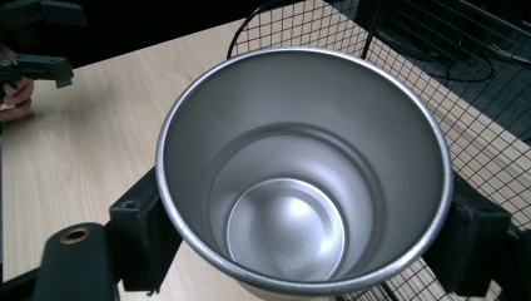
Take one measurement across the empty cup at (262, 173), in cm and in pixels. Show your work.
Actual span: about 6.8 cm
Edges: (157, 181), (450, 160)
Apparent span = sqrt((450 - 157)^2 + (181 - 160)^2) = 294 px
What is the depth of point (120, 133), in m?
0.367
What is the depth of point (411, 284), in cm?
25.8
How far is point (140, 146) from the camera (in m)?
0.355
